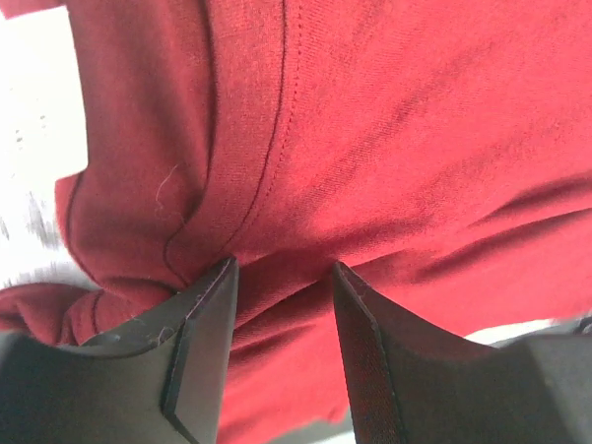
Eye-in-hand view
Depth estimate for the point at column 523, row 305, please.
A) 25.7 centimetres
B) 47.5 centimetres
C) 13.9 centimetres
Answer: A
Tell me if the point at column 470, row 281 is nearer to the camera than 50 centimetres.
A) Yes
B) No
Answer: A
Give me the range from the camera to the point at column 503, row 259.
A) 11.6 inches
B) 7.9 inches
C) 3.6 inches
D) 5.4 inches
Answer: B
